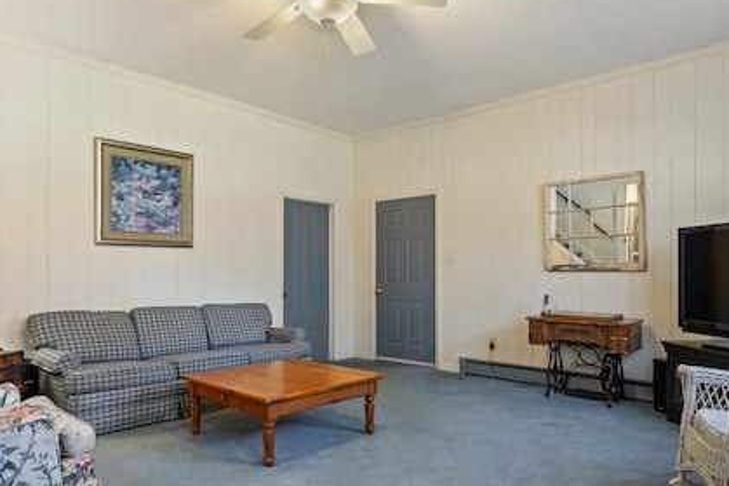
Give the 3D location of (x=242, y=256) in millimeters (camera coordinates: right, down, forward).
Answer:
(-1282, 153, 5484)

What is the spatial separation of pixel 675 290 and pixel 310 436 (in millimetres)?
3208

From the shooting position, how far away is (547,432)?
3.57m

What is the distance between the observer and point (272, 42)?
403 centimetres

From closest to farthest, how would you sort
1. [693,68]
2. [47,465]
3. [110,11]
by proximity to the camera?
1. [47,465]
2. [110,11]
3. [693,68]

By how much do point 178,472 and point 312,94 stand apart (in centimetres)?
366

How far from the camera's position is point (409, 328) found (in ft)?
20.2

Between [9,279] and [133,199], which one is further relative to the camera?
[133,199]

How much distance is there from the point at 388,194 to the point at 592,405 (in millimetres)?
3256

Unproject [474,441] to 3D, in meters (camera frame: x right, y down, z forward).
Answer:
(0.71, 1.30, 3.37)

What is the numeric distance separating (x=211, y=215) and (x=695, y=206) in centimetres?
433

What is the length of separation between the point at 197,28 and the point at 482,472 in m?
3.48

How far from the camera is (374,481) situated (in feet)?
8.89

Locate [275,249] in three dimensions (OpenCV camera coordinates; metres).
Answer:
(-0.99, 0.09, 5.81)

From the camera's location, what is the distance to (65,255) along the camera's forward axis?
422 centimetres

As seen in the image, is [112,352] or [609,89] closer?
[112,352]

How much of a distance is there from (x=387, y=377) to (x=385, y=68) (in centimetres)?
303

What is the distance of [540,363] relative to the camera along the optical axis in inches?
200

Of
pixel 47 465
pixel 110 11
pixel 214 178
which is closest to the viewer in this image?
pixel 47 465

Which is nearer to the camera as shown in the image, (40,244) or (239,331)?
(40,244)

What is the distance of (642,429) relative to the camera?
3642 millimetres

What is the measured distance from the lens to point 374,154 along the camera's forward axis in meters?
6.58

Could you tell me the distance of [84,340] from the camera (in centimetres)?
391
